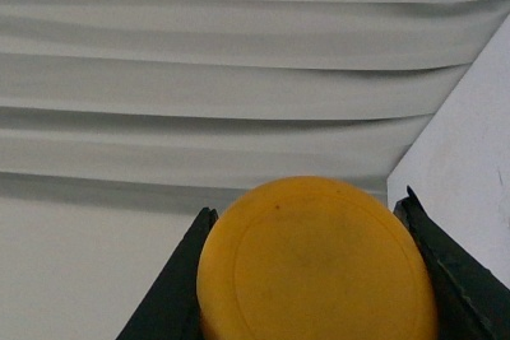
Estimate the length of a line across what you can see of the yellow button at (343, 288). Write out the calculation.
Physical size: about 3.3 cm
Edge pixels: (198, 288), (430, 288)
Size in the image = 430 - 198 = 232 px
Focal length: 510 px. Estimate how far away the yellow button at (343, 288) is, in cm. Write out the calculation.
Distance = focal length * physical size / size in the image = 510 * 3.3 / 232 = 7.3 cm
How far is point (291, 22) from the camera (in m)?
0.474
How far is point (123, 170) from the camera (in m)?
0.809
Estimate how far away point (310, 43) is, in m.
0.507
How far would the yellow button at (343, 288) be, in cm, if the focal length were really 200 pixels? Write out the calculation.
Distance = focal length * physical size / size in the image = 200 * 3.3 / 232 = 2.8 cm
